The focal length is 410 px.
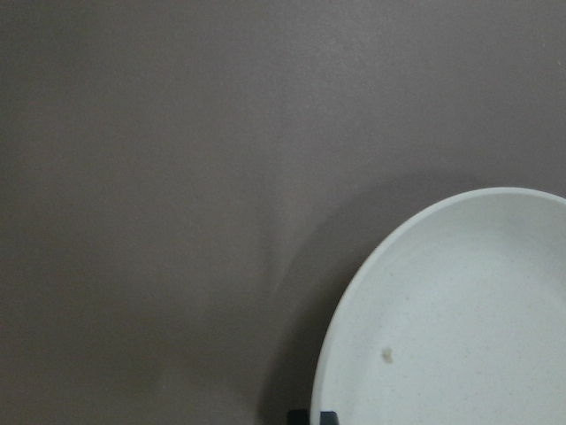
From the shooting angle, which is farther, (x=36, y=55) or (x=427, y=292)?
(x=427, y=292)

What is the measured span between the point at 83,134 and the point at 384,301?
139 mm

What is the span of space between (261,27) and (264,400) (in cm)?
16.1

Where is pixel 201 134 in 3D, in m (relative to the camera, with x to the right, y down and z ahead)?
(-0.034, -0.034, 0.172)

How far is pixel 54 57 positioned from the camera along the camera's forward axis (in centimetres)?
15.9

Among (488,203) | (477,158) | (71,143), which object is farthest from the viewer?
(477,158)

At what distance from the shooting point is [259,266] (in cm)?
17.1

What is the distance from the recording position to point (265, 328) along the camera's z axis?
0.549 ft

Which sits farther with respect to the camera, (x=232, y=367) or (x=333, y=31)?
(x=333, y=31)

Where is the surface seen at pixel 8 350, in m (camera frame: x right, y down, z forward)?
(-0.094, 0.046, 0.140)

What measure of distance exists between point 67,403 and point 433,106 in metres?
0.206

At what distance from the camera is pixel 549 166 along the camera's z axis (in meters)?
0.229

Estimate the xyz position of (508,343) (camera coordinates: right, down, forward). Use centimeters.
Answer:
(10.8, 6.2, 19.6)

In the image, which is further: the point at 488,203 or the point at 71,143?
the point at 488,203

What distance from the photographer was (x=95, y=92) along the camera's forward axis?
0.531 feet

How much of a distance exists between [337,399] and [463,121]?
0.496 ft

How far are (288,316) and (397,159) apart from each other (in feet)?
0.300

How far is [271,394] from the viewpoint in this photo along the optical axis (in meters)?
0.164

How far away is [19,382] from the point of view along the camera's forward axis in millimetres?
140

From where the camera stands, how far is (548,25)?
246 millimetres

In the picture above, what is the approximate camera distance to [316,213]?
18.2 centimetres

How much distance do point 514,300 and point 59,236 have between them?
20.3 cm

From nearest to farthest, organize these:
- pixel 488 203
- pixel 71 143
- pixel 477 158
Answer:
pixel 71 143 → pixel 488 203 → pixel 477 158
